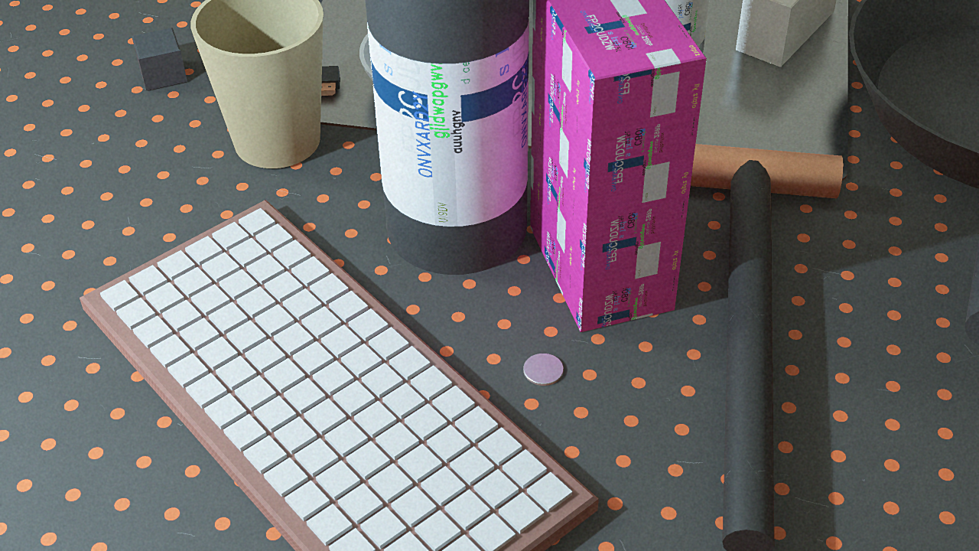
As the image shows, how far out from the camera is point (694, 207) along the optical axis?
2.705 ft

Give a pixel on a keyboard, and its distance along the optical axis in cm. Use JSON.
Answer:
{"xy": [330, 400], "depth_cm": 69.5}

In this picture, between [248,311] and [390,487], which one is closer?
[390,487]

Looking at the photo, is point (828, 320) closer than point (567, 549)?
No

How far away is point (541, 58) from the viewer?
0.705 meters

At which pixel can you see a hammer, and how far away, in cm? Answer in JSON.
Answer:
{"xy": [754, 321], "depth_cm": 71.7}

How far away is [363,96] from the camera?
908 millimetres

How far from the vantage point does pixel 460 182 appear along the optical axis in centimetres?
73.3

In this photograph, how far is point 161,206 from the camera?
2.731ft

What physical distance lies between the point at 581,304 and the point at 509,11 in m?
0.170

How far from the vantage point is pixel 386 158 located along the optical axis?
748mm

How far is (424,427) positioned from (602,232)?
140 millimetres

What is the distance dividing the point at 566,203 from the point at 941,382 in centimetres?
23.1

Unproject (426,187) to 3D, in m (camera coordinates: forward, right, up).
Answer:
(0.738, -0.036, 0.050)

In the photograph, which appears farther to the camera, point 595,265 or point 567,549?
point 595,265

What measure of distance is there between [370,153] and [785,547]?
383 mm

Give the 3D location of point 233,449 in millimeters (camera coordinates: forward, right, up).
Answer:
(677, -133, -91)

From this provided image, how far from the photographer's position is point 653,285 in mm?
740

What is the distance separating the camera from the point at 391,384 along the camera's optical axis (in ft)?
2.304
